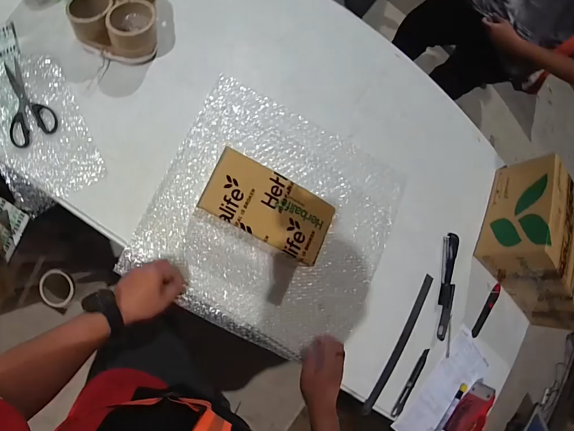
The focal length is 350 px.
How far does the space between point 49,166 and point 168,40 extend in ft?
1.125

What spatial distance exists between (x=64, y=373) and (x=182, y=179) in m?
0.371

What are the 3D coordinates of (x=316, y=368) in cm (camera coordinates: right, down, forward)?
(5.8, 23.9, 52.6)

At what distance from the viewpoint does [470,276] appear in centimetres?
81.5

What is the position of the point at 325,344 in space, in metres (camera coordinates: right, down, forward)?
(0.073, 0.209, 0.556)

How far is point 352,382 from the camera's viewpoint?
2.123ft

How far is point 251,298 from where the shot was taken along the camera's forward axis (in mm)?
593

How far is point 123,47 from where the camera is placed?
54.7cm

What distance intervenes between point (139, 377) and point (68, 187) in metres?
0.342

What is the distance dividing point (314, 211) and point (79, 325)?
1.220 feet

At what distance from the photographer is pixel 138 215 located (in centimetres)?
54.7

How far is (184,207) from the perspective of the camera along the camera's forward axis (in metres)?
0.574

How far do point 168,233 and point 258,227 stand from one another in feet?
0.539

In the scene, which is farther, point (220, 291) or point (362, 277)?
point (362, 277)

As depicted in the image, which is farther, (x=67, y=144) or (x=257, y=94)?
(x=257, y=94)

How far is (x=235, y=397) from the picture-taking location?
4.046 ft

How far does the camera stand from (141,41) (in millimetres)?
551

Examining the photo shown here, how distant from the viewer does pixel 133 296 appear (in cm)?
42.8

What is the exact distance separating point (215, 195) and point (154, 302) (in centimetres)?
17.5

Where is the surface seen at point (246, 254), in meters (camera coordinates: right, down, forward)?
(-0.071, 0.067, 0.601)
